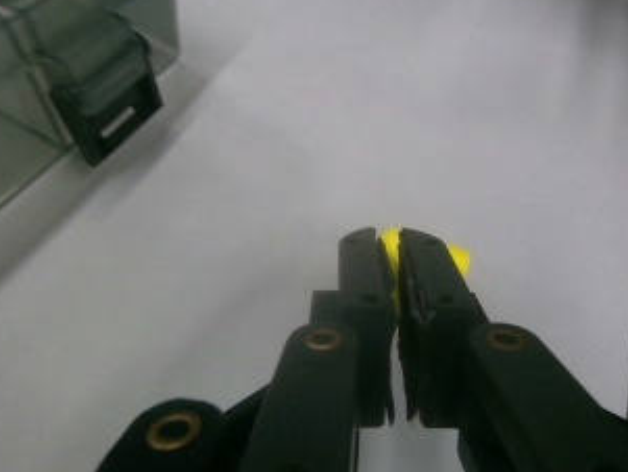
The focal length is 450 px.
Please tell me the depth of the surface at (57, 166) as seen from the camera. (Unit: metres)
Answer:
0.124 m
Please tell me the depth of the surface at (199, 247) as seen from the camera. (Unit: metres)
Answer:
0.121 m
Please tell me the depth of the surface at (426, 61) as seen from the camera. (Unit: metres)
Answer:
0.175 m
Please tell me the depth of the surface at (105, 247) as seen from the camera. (Unit: metres)
Answer:
0.117 m
Please tell me the depth of the surface at (140, 172) as seen from the camera. (Unit: metres)
Answer:
0.129 m
Please tell me the depth of the surface at (94, 253) as seen from the camera. (Unit: metres)
Answer:
0.116 m
